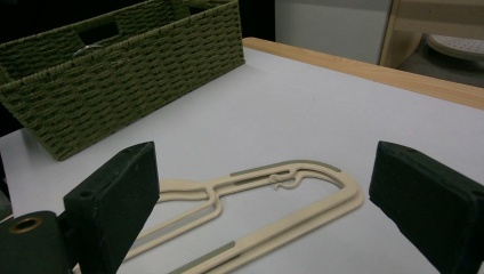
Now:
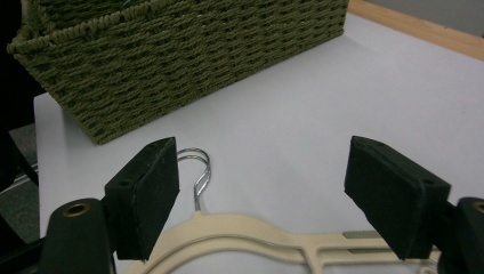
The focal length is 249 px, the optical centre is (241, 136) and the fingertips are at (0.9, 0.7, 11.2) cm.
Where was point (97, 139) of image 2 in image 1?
[59, 156]
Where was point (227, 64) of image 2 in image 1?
[157, 91]
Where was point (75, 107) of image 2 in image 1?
[40, 131]
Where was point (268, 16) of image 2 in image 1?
[182, 55]
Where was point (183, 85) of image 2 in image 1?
[124, 108]
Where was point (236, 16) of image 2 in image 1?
[158, 57]
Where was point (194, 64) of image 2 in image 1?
[131, 92]
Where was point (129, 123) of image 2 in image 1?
[84, 142]
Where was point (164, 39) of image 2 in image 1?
[106, 76]
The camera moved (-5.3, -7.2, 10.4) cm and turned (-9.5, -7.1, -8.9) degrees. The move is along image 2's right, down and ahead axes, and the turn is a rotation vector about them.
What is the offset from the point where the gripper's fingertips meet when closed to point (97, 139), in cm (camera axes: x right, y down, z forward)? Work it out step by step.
Match in image 1: (59, 156)
Lens distortion: small
With the camera's turn undone = (59, 156) rotated by (9.5, 7.1, 8.9) degrees = (103, 91)
Disparity in y = 91 − 139 = -48 px
Pixels from centre = 91 − 136 = -45 px
Depth = (focal length × move down − pixels from centre × move ahead) ÷ disparity = (249 × (-7.2) − (-45) × 10.4) ÷ (-48) = (-1792.8 − (-468)) ÷ (-48) = -1324.8 ÷ (-48) = 27.6 cm
Right of the camera = (x − centre x) × depth ÷ focal length = (97 − 241) × 27.6 ÷ 249 = -16.0 cm
Down from the camera = (y − centre y) × depth ÷ focal length = (139 − 136) × 27.6 ÷ 249 = 0.3 cm
Offset = (right, down, depth) − fingertips = (-16.0, 0.3, 27.6) − (0.9, 0.7, 11.2) = (-16.9, -0.4, 16.4) cm
Would the fingertips close on that exact spot? no
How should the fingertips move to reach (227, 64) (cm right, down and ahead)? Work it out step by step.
Match in image 1: (157, 91)
Lens distortion: small
With the camera's turn undone = (157, 91) rotated by (9.5, 7.1, 8.9) degrees = (198, 38)
Disparity in x = 198 − 227 = -29 px
Pixels from centre = 198 − 241 = -43 px
Depth = (focal length × move right − pixels from centre × move ahead) ÷ disparity = (249 × (-5.3) − (-43) × 10.4) ÷ (-29) = (-1319.7 − (-447.2)) ÷ (-29) = -872.5 ÷ (-29) = 30.1 cm
Right of the camera = (x − centre x) × depth ÷ focal length = (227 − 241) × 30.1 ÷ 249 = -1.7 cm
Down from the camera = (y − centre y) × depth ÷ focal length = (64 − 136) × 30.1 ÷ 249 = -8.7 cm
Offset = (right, down, depth) − fingertips = (-1.7, -8.7, 30.1) − (0.9, 0.7, 11.2) = (-2.6, -9.4, 18.9) cm
Would the fingertips close on that exact spot? no
